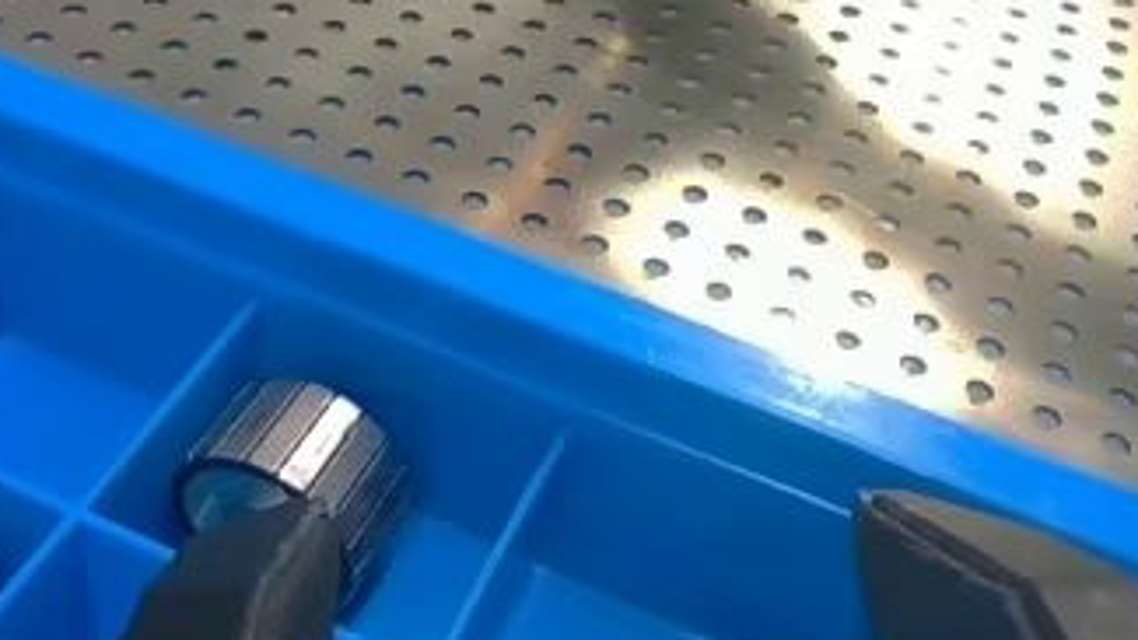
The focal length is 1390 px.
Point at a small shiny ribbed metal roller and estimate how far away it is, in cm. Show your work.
Location: (285, 442)
Endpoints: (207, 434), (393, 523)
Size in the image = sqrt((393 - 207)**2 + (523 - 434)**2) = 206 px
Actual size ~ 3.4 cm
Distance from the camera = focal length * actual size / size in the image = 1390 * 3.4 / 206 = 22.9 cm
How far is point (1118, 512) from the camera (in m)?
0.20
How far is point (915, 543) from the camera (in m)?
0.09
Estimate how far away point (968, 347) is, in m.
0.30
